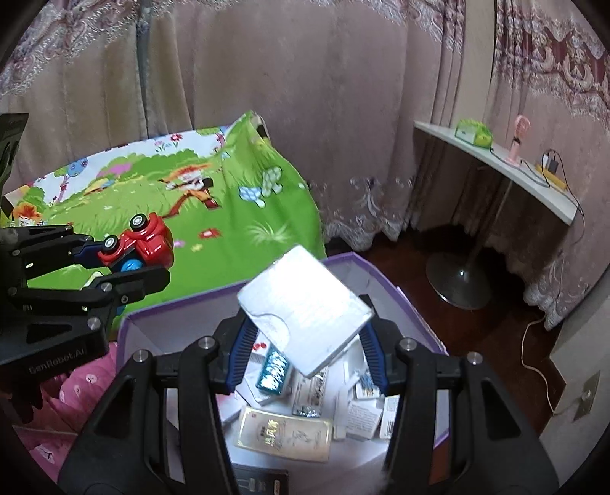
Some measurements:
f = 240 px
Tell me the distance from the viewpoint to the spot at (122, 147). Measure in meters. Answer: 0.552 m
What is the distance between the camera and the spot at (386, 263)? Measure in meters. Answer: 1.148 m
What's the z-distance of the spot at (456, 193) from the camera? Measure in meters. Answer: 1.183 m
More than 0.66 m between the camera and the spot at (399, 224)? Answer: yep
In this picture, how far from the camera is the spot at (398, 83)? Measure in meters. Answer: 0.638 m
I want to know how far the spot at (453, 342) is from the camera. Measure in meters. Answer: 0.807 m
